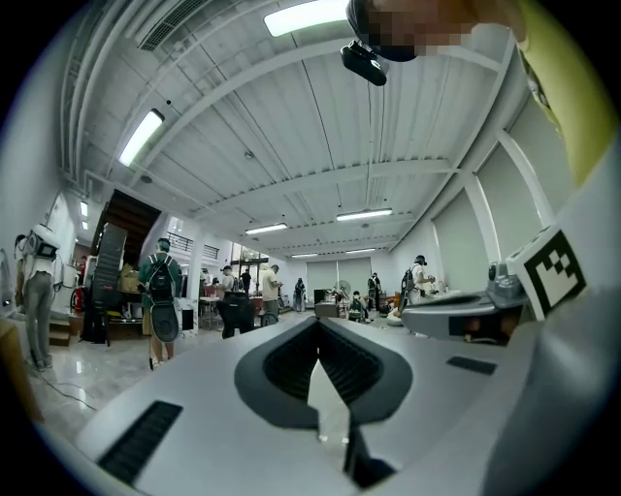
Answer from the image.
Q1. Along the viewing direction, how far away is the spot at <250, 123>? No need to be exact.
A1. 132 cm

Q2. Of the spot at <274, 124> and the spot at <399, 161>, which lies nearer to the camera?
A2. the spot at <274, 124>

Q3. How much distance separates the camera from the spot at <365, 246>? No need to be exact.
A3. 470 cm

